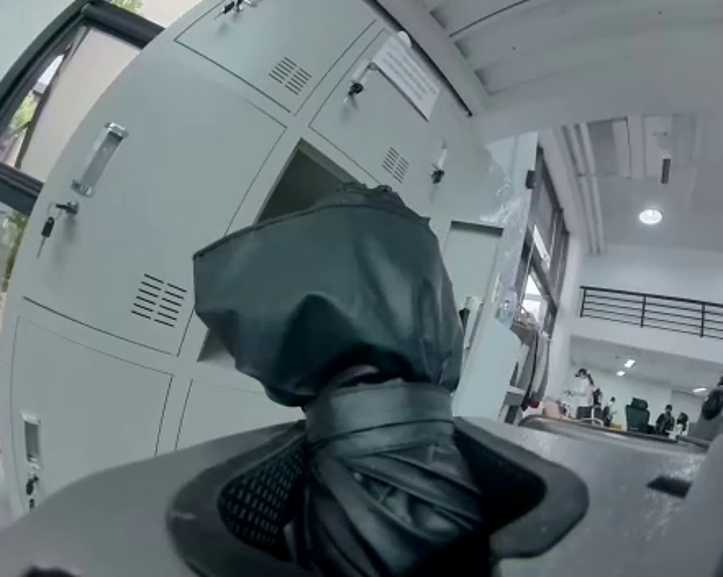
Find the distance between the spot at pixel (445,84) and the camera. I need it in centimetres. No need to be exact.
130 cm
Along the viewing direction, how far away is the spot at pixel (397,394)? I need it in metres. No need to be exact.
0.08 m
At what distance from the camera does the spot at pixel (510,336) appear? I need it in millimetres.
875 mm
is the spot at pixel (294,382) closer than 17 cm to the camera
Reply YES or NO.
YES
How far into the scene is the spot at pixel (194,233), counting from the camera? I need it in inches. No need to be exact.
13 in
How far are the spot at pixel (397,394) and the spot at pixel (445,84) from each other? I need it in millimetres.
1904 mm
